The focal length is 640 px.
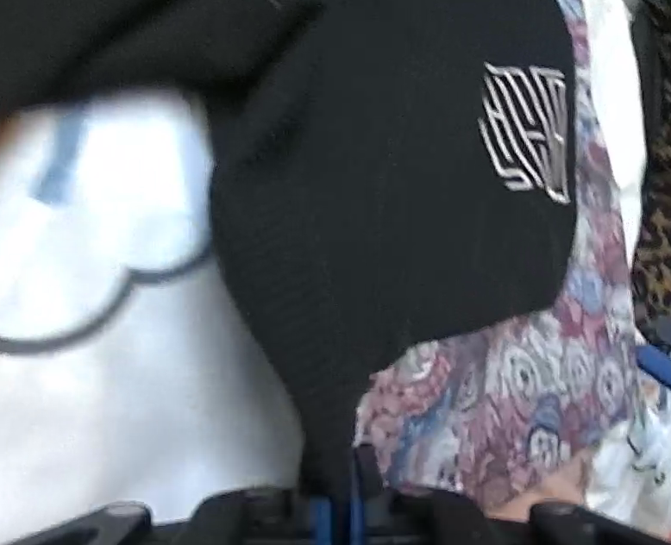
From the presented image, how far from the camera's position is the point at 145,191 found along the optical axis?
0.461 feet

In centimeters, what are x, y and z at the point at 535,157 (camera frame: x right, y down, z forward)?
(8.7, -5.1, 26.7)

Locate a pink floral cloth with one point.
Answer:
[492, 385]

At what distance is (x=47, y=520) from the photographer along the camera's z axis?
0.369 ft

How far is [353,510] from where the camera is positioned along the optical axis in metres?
0.106

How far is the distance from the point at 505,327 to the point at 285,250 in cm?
11.4

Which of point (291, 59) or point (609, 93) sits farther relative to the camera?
point (609, 93)

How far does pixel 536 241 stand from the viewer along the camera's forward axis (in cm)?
25.3

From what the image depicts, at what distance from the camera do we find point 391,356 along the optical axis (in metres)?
0.180

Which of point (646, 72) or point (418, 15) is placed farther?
point (646, 72)

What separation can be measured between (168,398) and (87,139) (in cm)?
6.1

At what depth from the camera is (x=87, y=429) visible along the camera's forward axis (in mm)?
123

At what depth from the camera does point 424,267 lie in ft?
0.641

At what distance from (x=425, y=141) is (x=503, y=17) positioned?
11.2 centimetres

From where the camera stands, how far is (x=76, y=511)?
11.7 cm

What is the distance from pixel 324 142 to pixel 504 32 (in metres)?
0.146

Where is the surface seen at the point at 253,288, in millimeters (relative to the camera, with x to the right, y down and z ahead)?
(-18, 4, 142)

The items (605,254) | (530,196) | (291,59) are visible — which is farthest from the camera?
(605,254)
